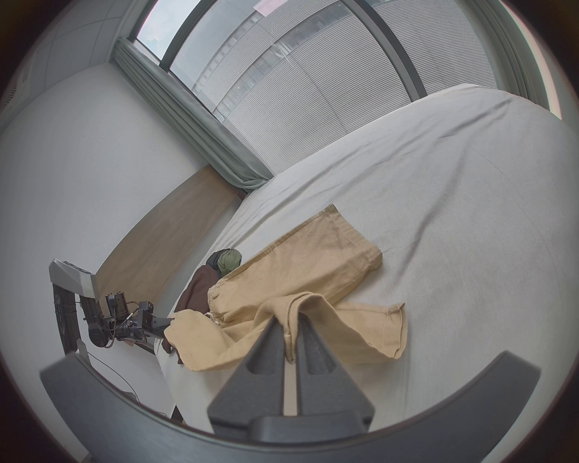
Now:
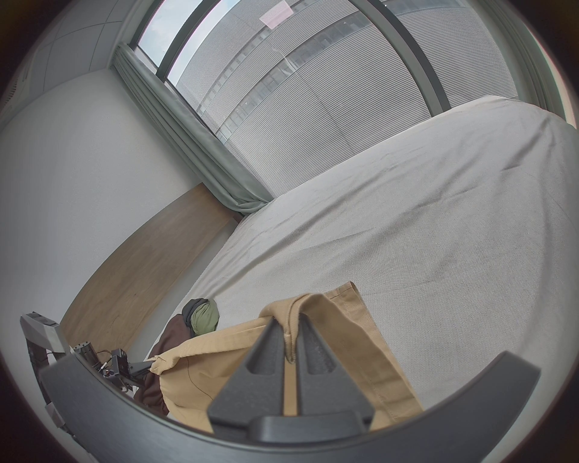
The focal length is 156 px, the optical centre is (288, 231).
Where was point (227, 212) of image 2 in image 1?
[233, 190]
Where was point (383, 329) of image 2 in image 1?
[351, 221]
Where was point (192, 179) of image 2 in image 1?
[199, 161]
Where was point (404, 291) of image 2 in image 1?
[362, 203]
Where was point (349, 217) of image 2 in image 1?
[334, 176]
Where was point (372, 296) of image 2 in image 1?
[345, 209]
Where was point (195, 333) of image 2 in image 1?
[223, 271]
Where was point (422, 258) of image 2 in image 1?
[373, 188]
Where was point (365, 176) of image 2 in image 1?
[348, 150]
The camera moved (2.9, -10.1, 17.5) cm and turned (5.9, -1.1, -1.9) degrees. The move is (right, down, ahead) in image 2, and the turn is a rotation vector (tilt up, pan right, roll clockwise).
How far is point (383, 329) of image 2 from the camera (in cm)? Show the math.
In image 1: (351, 221)
Lens distortion: too large to triangulate
Depth by eye ≈ 15.1 cm
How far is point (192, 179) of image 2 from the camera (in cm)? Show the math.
In image 1: (199, 161)
Lens distortion: too large to triangulate
Depth by eye ≈ 112.2 cm
